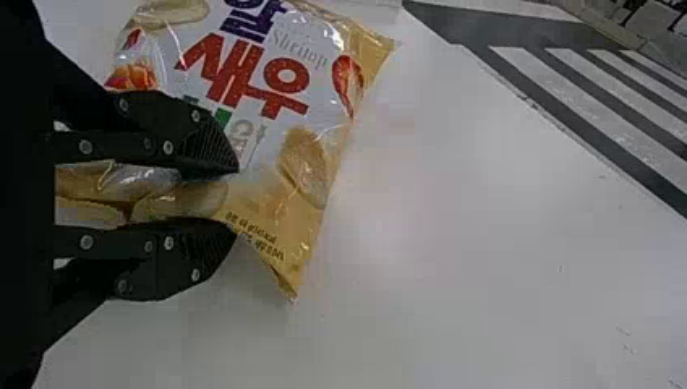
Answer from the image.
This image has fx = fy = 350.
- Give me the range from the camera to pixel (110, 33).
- About 32.0cm.
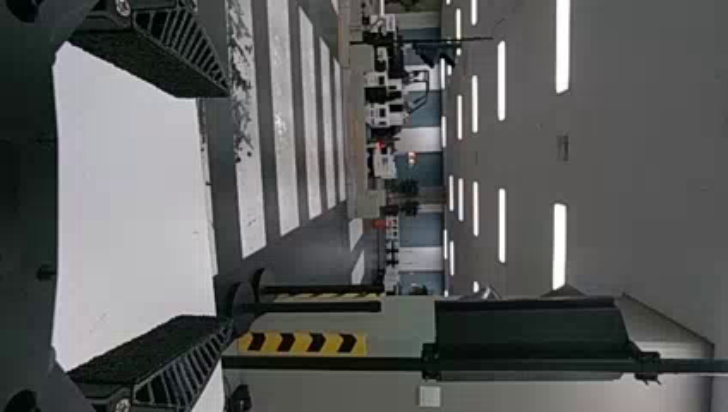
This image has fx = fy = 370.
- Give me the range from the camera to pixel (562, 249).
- About 390.9cm.
